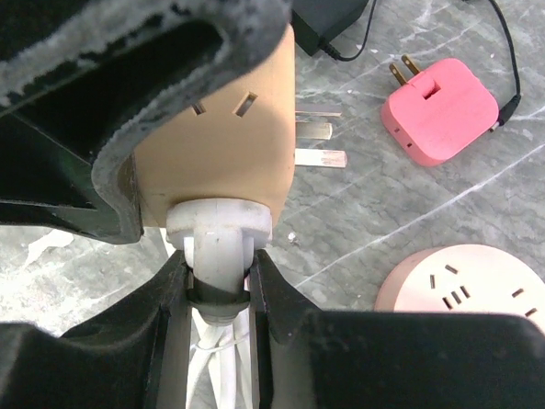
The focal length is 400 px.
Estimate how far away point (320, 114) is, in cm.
27.2
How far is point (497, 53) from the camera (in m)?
0.287
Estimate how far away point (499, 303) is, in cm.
22.5
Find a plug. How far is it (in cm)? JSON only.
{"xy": [440, 111], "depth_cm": 25.9}
